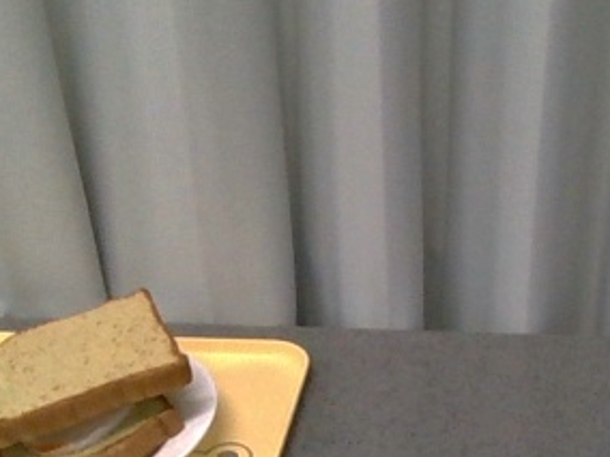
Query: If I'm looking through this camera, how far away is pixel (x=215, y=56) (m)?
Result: From the viewpoint of this photo, pixel (x=215, y=56) is 0.651 m away.
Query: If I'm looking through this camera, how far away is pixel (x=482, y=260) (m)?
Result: From the viewpoint of this photo, pixel (x=482, y=260) is 0.720 m away.
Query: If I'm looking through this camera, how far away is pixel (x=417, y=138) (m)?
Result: From the viewpoint of this photo, pixel (x=417, y=138) is 0.682 m away.
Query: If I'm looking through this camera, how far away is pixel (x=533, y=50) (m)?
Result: From the viewpoint of this photo, pixel (x=533, y=50) is 0.632 m away.
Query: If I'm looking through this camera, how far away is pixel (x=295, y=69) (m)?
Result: From the viewpoint of this photo, pixel (x=295, y=69) is 0.687 m away.
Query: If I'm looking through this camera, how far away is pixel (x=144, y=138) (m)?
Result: From the viewpoint of this photo, pixel (x=144, y=138) is 0.693 m away.
